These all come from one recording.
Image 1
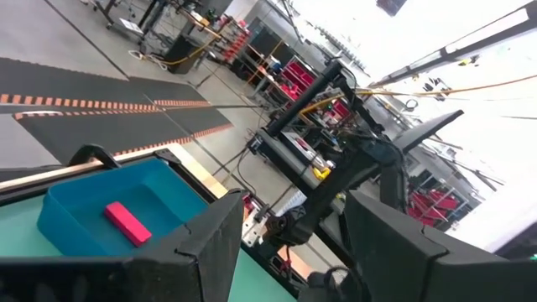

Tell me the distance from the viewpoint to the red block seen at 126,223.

0.48 m

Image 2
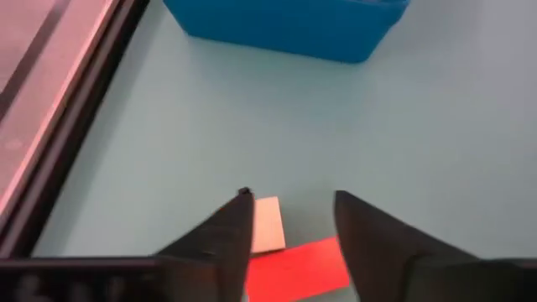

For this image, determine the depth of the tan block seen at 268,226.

0.15 m

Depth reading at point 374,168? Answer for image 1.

0.59 m

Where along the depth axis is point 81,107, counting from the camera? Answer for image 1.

2.05 m

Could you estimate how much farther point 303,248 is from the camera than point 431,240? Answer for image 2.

0.10 m

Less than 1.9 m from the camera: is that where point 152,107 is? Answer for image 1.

No

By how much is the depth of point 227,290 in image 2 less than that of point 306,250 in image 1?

2.64 m

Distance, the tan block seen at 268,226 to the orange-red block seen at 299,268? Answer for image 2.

0.04 m

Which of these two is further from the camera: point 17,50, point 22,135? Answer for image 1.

Point 17,50

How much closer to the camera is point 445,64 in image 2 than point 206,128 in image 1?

3.13 m

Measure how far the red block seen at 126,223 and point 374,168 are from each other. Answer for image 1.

0.50 m

